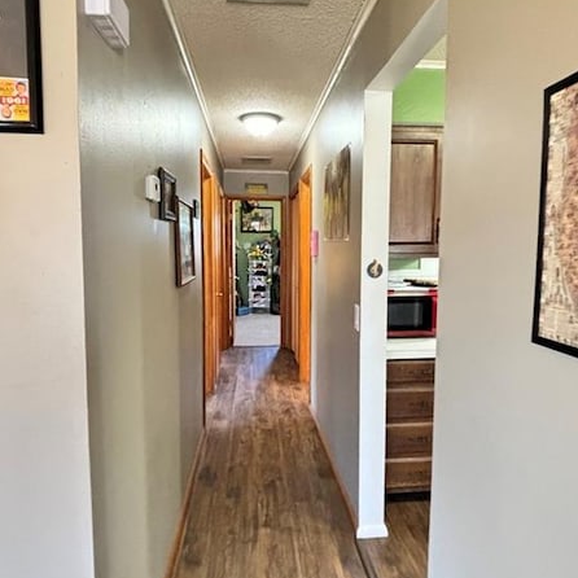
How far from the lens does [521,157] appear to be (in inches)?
37.2

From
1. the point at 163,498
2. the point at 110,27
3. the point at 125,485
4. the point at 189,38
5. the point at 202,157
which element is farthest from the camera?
the point at 202,157

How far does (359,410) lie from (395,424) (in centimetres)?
41

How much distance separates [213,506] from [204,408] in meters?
0.97

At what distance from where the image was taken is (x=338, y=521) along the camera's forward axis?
95.4 inches

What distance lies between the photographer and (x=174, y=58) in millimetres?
2134

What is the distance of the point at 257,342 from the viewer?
22.5 ft

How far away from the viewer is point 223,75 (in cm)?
275

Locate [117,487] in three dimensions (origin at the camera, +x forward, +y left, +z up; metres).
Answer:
(1.28, 0.49, -0.57)

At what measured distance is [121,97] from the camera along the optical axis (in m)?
1.29

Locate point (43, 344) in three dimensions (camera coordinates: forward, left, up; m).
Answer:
(1.03, 0.56, -0.13)

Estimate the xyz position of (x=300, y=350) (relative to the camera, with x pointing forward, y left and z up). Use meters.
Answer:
(5.11, -0.12, -0.70)

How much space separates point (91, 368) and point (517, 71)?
1158 mm

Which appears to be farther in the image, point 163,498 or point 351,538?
point 351,538

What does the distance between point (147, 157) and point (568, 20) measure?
1.28 metres

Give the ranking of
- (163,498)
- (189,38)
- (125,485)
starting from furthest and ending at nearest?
(189,38) > (163,498) > (125,485)

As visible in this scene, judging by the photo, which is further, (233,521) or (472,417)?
(233,521)

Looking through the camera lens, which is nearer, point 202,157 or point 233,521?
point 233,521

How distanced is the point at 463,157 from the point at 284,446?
266cm

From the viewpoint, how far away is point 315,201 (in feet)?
12.6

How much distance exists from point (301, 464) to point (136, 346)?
6.45 feet

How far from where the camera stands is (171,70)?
2.08m

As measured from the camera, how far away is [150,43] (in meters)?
1.63
